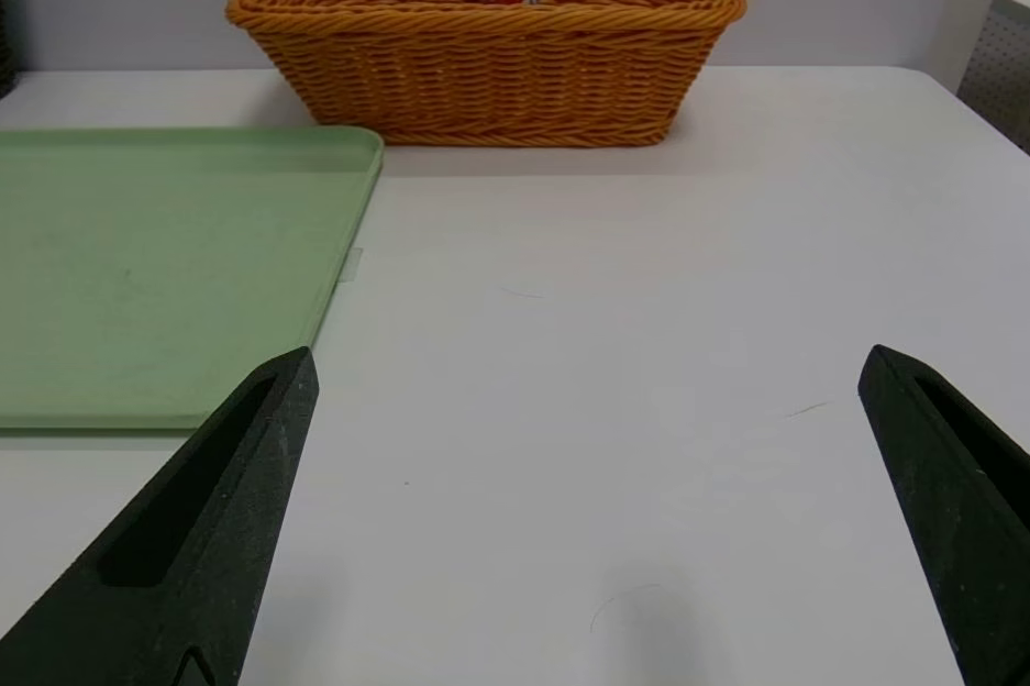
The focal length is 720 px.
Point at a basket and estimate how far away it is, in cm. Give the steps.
Location: (447, 73)
Endpoints: (283, 73), (697, 73)
Size in the image = 697 - 283 = 414 px
Actual size ≈ 24.5 cm
Distance from the camera = focal length × actual size / size in the image = 720 × 24.5 / 414 = 42.6 cm
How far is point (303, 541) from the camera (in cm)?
22.9
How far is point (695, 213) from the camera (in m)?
0.389
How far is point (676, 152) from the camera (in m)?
0.447
